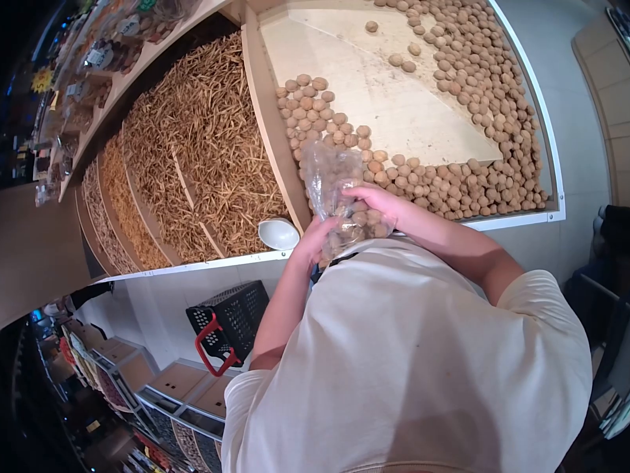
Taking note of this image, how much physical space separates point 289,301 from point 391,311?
0.823 feet

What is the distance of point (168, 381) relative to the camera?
1824 millimetres

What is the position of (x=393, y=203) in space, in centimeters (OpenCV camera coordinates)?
(15.7, -6.8, 46.6)

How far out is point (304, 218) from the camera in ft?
1.988

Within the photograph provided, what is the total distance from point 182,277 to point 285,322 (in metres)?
2.035

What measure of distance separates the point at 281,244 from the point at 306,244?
15.0 cm

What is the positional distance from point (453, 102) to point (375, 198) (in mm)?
329

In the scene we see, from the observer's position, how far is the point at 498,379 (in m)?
0.127

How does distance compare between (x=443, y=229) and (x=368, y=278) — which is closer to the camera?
(x=368, y=278)

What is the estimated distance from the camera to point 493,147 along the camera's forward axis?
0.468m

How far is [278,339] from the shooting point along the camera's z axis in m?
0.428

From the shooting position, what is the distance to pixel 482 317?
0.184 meters

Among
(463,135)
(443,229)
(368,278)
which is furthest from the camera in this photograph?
(463,135)

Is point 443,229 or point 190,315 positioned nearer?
point 443,229

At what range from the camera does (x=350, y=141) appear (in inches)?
21.48

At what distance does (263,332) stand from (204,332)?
0.744 meters

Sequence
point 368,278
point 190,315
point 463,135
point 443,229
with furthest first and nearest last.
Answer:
1. point 190,315
2. point 463,135
3. point 443,229
4. point 368,278

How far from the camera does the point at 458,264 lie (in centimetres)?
37.5

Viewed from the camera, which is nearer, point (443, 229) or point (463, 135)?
point (443, 229)

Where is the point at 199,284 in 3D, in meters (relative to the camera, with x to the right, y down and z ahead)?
(-1.069, 0.422, 1.996)

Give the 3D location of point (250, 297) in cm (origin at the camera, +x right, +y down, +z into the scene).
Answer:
(-43.1, 39.4, 152.4)

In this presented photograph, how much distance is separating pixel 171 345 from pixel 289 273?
2.630 meters

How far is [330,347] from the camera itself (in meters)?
0.272
